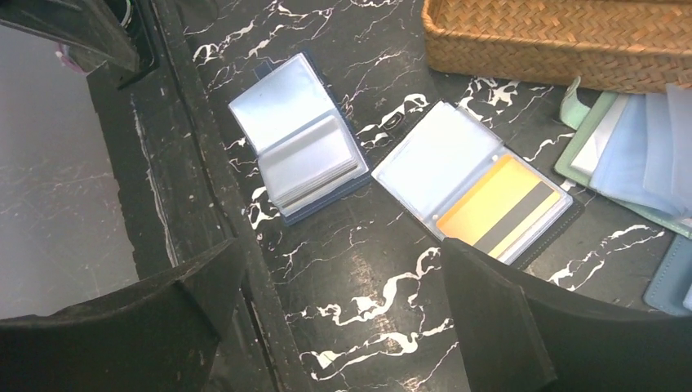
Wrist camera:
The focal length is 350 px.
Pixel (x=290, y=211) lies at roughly 34.8 centimeters from the camera.
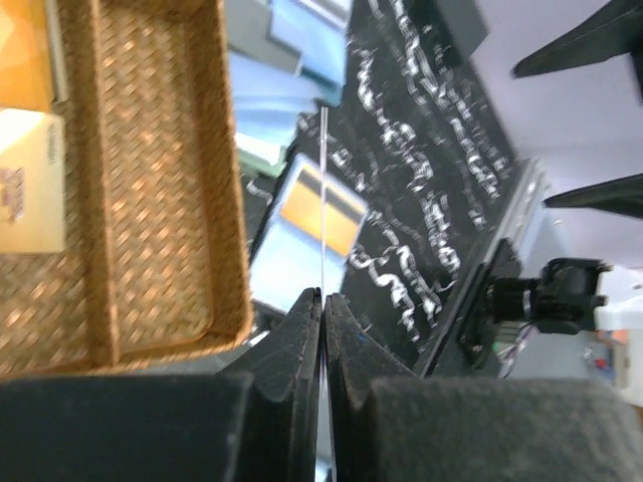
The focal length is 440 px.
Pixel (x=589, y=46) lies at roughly 25.8 centimeters from the camera.
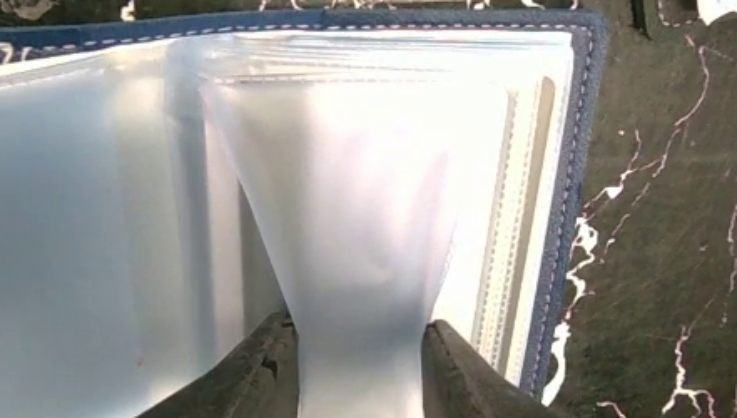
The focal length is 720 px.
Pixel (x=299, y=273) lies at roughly 14.3 centimeters from the camera.
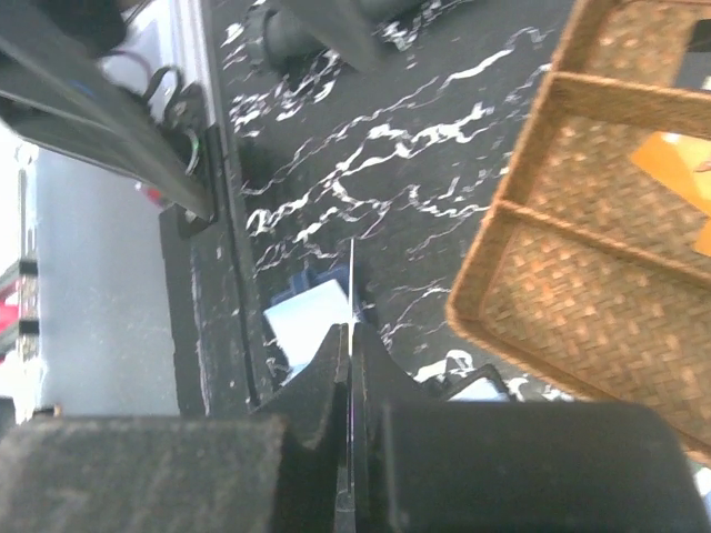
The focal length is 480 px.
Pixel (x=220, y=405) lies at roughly 52.8 centimeters from the camera.
